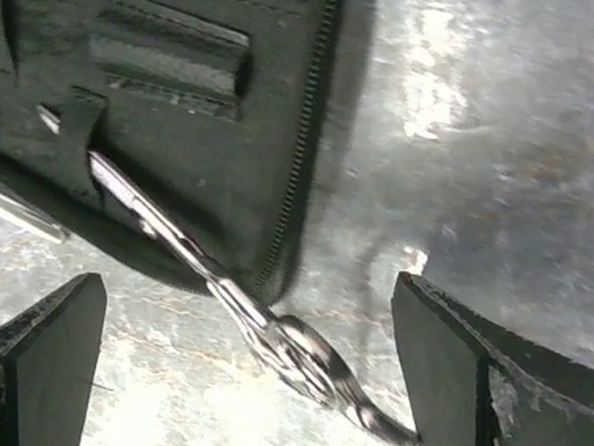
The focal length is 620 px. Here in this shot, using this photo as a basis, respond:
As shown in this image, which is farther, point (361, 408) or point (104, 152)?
point (104, 152)

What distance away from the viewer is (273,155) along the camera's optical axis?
166mm

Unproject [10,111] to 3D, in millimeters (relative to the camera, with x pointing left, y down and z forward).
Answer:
(109, -43, 226)

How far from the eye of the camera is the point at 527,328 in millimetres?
147

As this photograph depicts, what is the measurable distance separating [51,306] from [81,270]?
13.0 cm

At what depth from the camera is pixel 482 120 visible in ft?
0.45

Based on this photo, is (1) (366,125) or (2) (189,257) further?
(2) (189,257)

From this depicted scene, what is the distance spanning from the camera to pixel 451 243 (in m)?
0.15

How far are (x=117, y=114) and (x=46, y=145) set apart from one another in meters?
0.04

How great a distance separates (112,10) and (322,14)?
0.237 ft

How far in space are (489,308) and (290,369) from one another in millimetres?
57

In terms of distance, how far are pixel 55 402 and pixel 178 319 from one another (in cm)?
10.5

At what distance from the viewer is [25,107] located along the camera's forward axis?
8.67 inches

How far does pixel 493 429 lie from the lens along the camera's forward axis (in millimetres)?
92

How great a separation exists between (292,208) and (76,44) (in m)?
0.09

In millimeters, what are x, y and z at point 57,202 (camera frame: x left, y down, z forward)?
(87, -7, 217)

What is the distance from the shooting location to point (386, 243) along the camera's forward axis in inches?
6.35

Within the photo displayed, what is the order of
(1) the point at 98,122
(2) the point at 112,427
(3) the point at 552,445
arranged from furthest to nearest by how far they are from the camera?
(2) the point at 112,427, (1) the point at 98,122, (3) the point at 552,445

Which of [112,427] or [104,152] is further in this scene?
[112,427]

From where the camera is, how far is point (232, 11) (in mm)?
159

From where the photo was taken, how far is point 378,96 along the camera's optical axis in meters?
0.15

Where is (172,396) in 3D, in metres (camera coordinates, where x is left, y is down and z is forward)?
(0.047, 0.065, 0.232)

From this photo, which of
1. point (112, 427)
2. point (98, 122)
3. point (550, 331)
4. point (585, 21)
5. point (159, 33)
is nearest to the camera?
point (585, 21)
